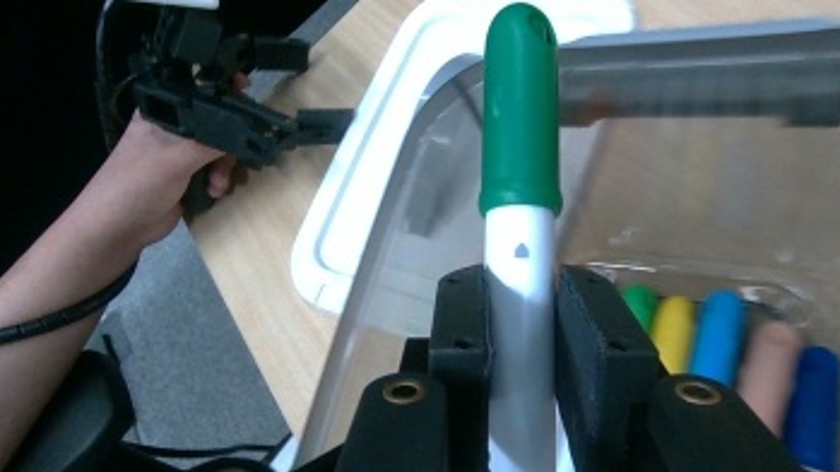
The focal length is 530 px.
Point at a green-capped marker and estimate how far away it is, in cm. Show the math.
Pixel: (521, 63)
Edge pixels: (484, 109), (557, 109)
Span in the image = 557 - 484 = 73 px
Actual span ≈ 1.6 cm
Distance = focal length · actual span / span in the image = 530 · 1.6 / 73 = 11.6 cm
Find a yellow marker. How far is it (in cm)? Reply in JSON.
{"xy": [672, 331], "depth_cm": 22.8}
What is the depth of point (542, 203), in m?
0.107
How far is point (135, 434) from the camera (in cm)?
123.4
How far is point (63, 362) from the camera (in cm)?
37.2
